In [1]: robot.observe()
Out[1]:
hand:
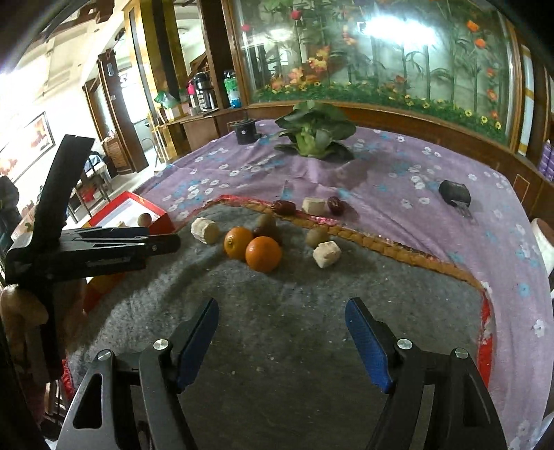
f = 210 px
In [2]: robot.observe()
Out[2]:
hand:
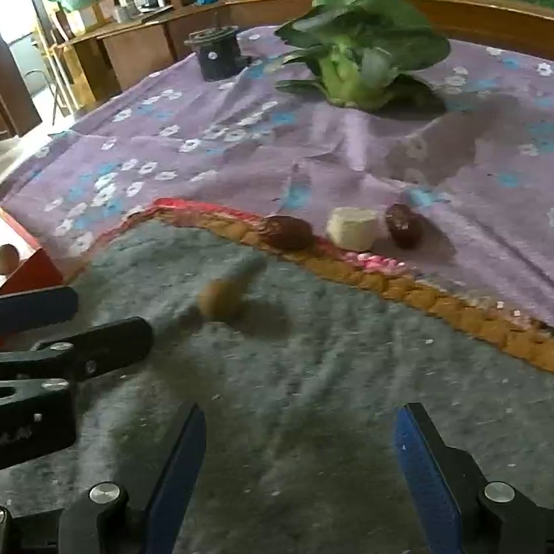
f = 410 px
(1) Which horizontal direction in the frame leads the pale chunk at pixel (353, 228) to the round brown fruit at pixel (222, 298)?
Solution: left
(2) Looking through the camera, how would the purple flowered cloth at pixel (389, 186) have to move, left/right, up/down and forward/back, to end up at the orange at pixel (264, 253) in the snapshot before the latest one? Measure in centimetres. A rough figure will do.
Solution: left by 19 centimetres / down by 10 centimetres / back by 11 centimetres
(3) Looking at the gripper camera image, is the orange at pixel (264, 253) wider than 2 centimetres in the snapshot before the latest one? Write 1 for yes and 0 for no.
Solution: 1
